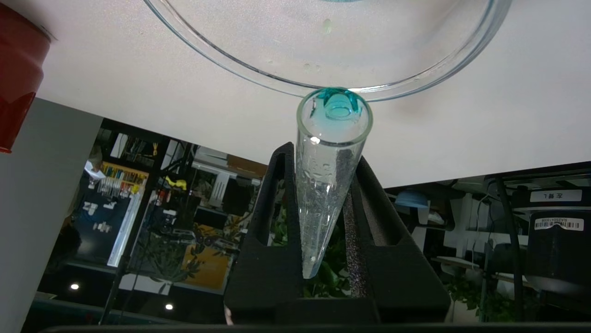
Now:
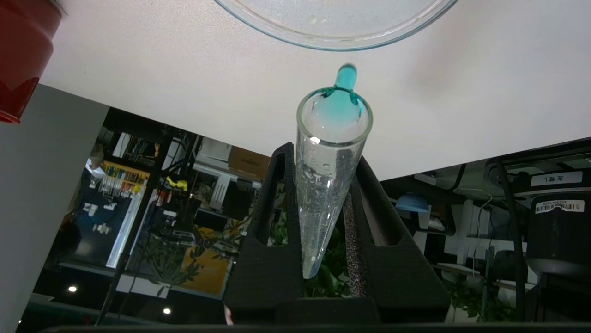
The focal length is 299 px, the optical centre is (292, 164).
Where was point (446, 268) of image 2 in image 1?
[445, 261]
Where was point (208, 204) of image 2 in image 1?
[208, 201]
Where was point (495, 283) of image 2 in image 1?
[494, 276]
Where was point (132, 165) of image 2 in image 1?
[131, 166]
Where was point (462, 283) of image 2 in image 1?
[461, 276]
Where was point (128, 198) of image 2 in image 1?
[127, 197]
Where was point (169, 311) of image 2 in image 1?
[171, 306]
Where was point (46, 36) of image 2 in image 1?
[35, 64]
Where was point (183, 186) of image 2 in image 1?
[183, 185]
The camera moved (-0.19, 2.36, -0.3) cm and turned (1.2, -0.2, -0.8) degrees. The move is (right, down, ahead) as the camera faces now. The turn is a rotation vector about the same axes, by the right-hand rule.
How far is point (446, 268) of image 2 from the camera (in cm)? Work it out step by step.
Same point in image 1: (445, 261)
Lens distortion: small
With the camera's turn undone = (445, 261) rotated by (-1.2, 0.2, 0.8) degrees = (446, 270)
Shift in y = 270 - 268 = 2 px, too small to triangulate
Estimated depth ~ 316.5 cm
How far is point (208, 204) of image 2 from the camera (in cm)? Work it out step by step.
Same point in image 1: (208, 201)
Lens distortion: small
With the camera's turn undone = (208, 201) rotated by (-1.2, 0.2, 0.8) degrees = (208, 206)
Shift in y = 206 - 204 = 2 px, too small to triangulate
Estimated depth ~ 280.2 cm
